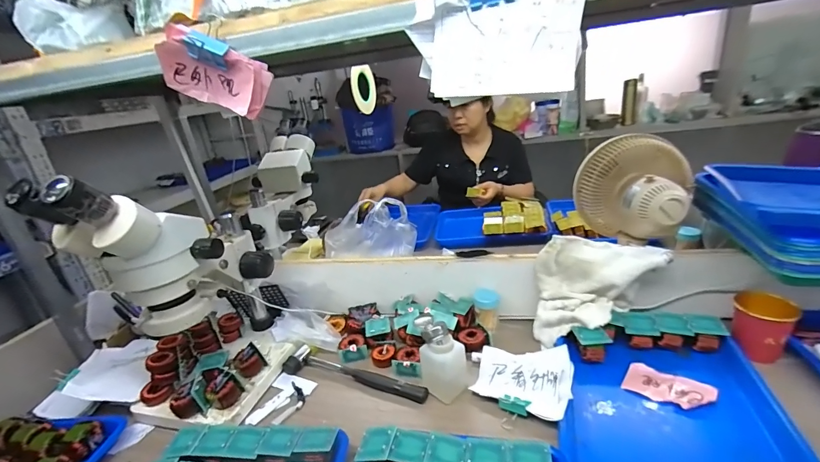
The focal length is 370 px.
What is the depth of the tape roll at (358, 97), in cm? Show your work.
Endpoints: (359, 65), (368, 114)
Actual size ~ 14.1 cm
Apparent size = sqrt((368 - 359)**2 + (114 - 65)**2) = 50 px
Distance = focal length * actual size / apparent size = 370 * 14.1 / 50 = 104.3 cm
